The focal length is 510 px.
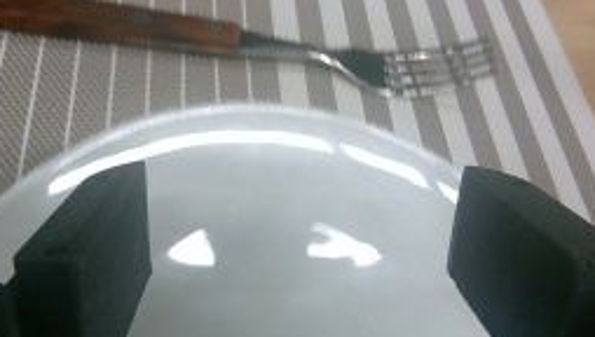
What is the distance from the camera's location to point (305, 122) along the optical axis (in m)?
0.173

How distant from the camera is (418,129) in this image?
211 mm

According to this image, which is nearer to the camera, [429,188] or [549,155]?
[429,188]

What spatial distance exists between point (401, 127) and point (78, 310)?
16.3cm

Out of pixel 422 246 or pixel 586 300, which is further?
pixel 422 246

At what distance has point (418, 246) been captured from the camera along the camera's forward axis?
175 mm

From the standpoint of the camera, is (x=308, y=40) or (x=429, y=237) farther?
(x=308, y=40)

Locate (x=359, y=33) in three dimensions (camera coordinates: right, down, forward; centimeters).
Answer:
(2.7, -6.0, 23.1)

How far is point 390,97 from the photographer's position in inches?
8.51

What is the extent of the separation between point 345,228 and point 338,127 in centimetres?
3.4

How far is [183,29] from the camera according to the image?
19.5 cm

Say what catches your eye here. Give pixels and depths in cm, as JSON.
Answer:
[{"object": "wooden-handled fork", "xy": [228, 33], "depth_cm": 20.1}, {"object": "glossy plate", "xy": [275, 291], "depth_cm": 15.6}]

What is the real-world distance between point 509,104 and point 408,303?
11.4 centimetres

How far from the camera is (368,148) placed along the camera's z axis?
17.7cm

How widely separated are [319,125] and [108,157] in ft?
0.229

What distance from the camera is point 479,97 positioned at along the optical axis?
231 millimetres

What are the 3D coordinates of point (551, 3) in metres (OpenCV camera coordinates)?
(0.134, -0.088, 0.284)

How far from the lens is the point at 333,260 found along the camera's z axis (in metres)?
0.167
